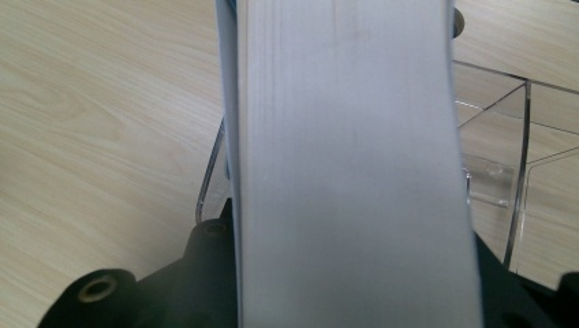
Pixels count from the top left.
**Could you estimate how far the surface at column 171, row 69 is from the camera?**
12.7 in

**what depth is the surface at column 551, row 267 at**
10.5 in

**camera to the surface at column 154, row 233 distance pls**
11.1 in

